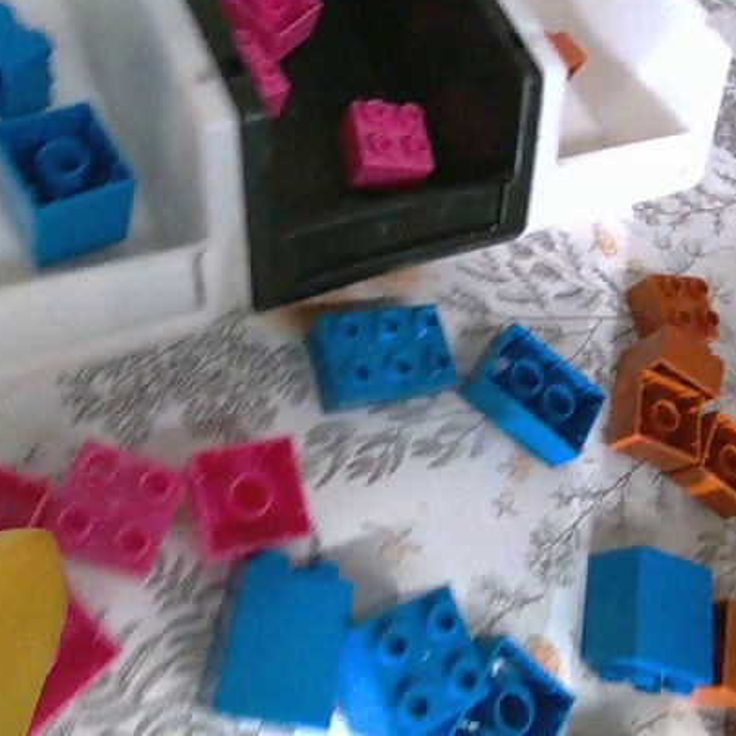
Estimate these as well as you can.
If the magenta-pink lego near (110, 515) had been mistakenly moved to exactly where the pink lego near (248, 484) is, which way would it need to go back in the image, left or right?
Left
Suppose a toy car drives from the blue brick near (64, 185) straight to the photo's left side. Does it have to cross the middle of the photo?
No
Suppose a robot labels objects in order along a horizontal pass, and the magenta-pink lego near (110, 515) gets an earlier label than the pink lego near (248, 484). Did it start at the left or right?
Left
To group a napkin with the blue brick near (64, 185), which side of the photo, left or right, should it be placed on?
Left
